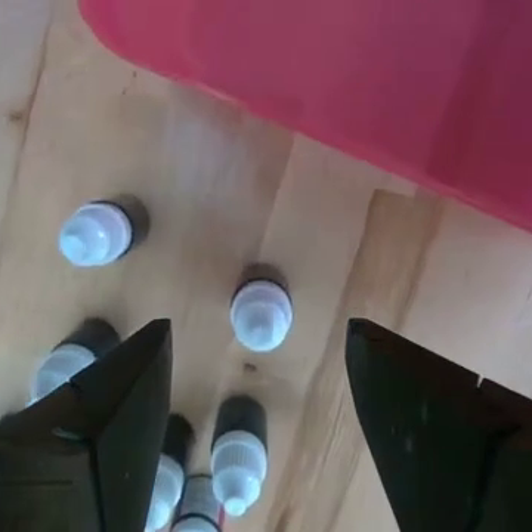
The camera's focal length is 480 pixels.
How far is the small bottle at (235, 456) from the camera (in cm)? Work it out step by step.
Actual size ≈ 1.7 cm
Opposite edges: (212, 456), (266, 456)
Size in the image = 266 - 212 = 54 px
Distance = focal length * actual size / size in the image = 480 * 1.7 / 54 = 15.1 cm
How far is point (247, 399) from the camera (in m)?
0.18
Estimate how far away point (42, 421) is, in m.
0.06
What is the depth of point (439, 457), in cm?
7.2
